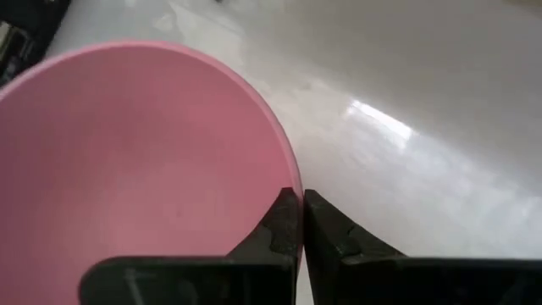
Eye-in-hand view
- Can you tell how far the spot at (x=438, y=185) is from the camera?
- 20.8 cm
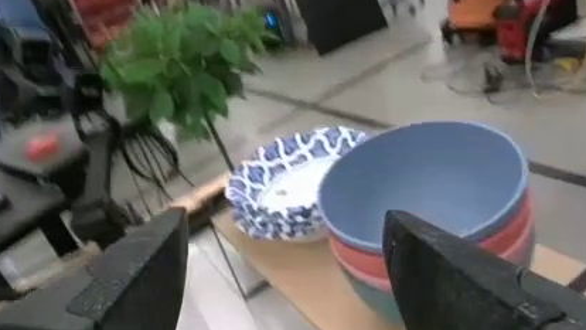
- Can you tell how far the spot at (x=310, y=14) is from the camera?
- 371.5 cm
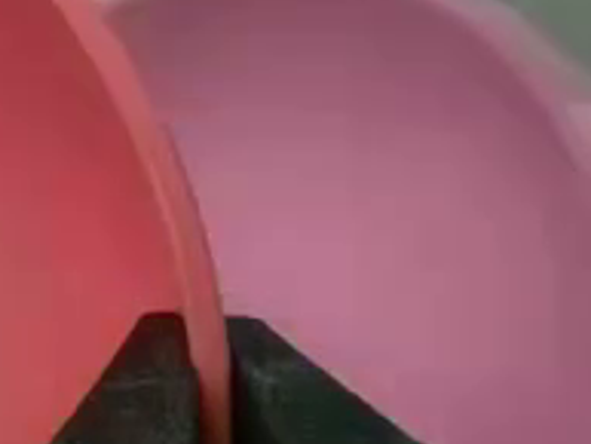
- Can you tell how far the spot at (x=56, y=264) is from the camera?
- 12.3 cm
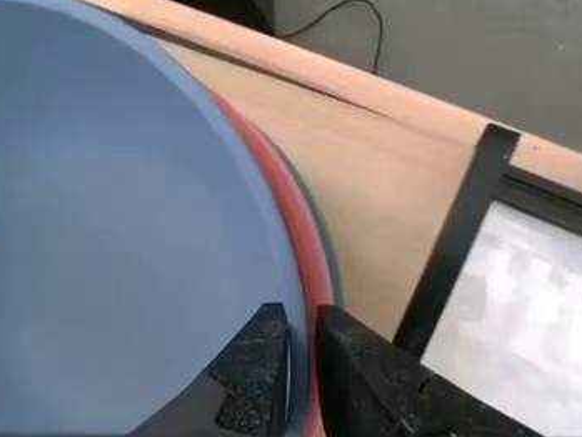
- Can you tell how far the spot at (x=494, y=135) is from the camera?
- 17.6 cm
